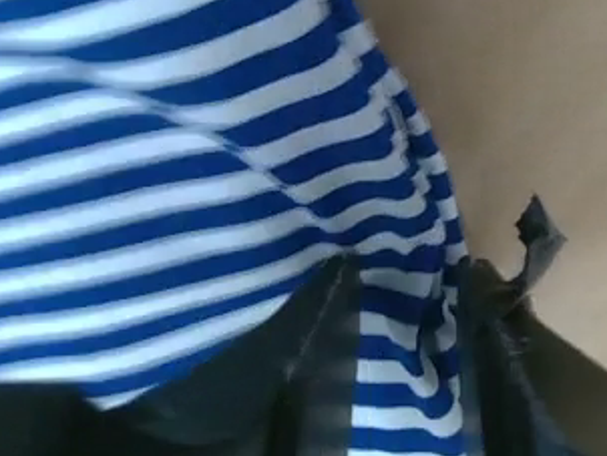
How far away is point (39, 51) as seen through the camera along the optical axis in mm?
131

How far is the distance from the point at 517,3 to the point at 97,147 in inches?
3.03

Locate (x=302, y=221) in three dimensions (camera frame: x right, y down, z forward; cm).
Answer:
(0.0, -0.1, 14.2)

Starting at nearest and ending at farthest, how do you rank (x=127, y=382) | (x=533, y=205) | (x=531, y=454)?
(x=531, y=454) → (x=533, y=205) → (x=127, y=382)

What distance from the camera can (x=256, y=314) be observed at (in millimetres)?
154

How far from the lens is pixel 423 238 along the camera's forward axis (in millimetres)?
141

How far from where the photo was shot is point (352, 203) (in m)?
0.138

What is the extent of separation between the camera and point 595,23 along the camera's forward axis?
0.127 meters

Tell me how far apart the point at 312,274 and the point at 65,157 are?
4.8 centimetres

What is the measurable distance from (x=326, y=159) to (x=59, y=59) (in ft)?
0.150

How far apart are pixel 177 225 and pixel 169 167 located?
1.1cm

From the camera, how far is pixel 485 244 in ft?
0.502

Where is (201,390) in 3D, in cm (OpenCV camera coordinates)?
(-1.0, 1.7, 8.7)

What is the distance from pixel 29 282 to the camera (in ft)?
0.518

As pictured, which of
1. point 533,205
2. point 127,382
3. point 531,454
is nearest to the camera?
point 531,454

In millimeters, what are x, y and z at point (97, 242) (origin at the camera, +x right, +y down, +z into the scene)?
(-37, 2, 151)

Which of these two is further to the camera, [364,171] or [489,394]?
[364,171]

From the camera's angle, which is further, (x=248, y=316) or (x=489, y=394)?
(x=248, y=316)

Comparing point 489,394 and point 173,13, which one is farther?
point 173,13

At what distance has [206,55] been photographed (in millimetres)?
125

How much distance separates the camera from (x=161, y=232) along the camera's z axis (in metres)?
0.147
